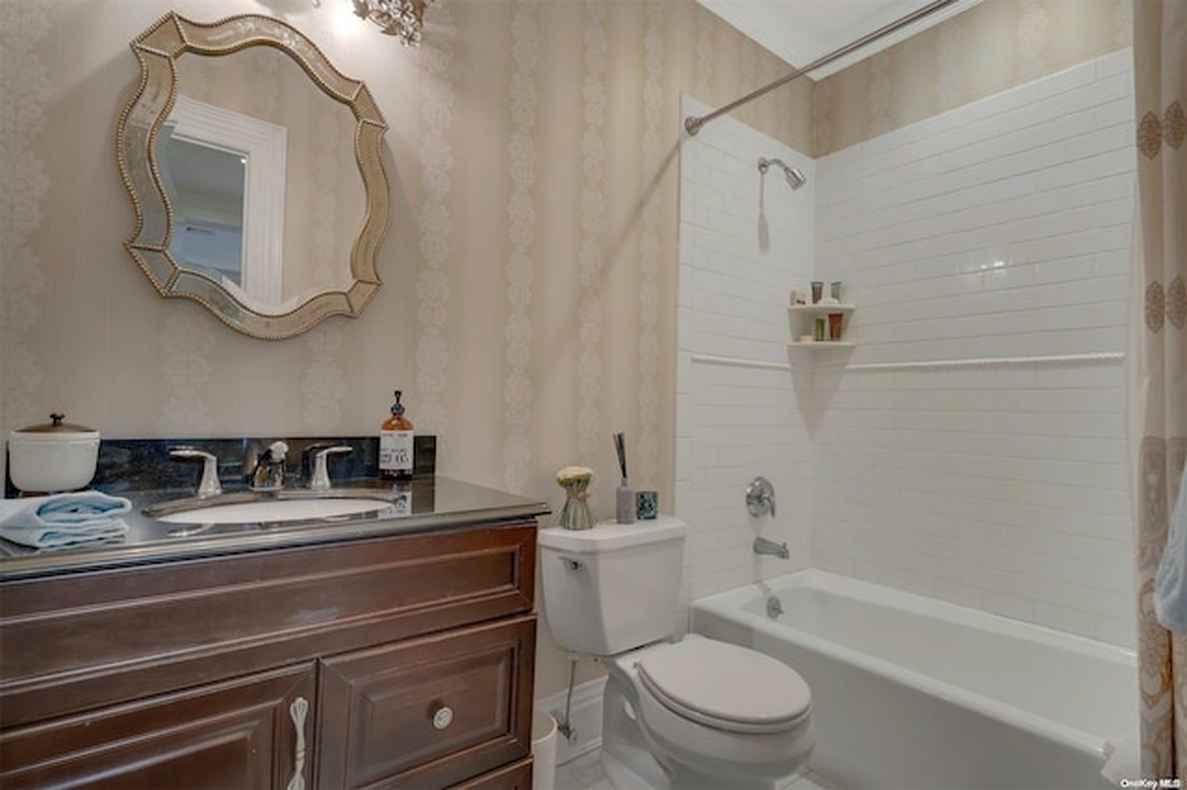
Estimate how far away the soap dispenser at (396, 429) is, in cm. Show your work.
Edges: (396, 389), (396, 480)
Real size: about 22.7 cm
Size in the image = 480 - 389 = 91 px
Focal length: about 590 px
Distance = focal length * real size / size in the image = 590 * 22.7 / 91 = 147.2 cm
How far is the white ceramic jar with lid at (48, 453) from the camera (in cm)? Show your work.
Edges: (7, 452), (99, 452)
Real size: about 16.3 cm
Size in the image = 99 - 7 = 92 px
Distance = focal length * real size / size in the image = 590 * 16.3 / 92 = 104.5 cm
